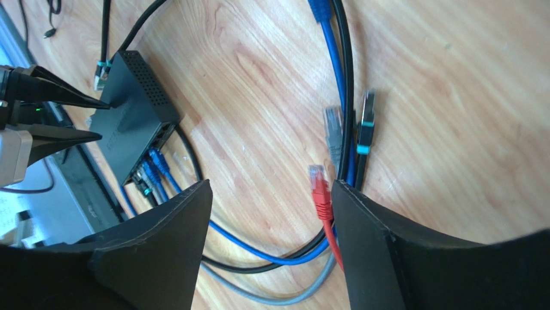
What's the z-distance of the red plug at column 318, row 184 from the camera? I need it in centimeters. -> Approx. 22.4cm.
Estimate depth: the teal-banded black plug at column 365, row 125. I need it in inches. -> Approx. 7.4in.
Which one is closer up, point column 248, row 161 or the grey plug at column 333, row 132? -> The grey plug at column 333, row 132.
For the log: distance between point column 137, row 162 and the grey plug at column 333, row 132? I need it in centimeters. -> Approx. 25.4cm.
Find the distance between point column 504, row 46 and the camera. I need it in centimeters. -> Approx. 14.7cm.
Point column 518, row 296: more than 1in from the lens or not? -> Yes.
